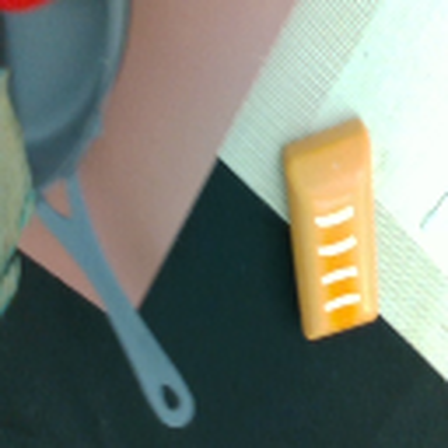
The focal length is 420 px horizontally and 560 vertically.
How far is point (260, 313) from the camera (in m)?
0.298
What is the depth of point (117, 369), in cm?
30.5
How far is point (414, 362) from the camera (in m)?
0.321
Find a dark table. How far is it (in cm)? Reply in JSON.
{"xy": [264, 376], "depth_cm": 31.5}
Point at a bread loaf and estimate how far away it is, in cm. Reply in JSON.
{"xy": [334, 229], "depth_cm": 25.0}
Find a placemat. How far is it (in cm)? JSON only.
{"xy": [376, 89], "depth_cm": 25.4}
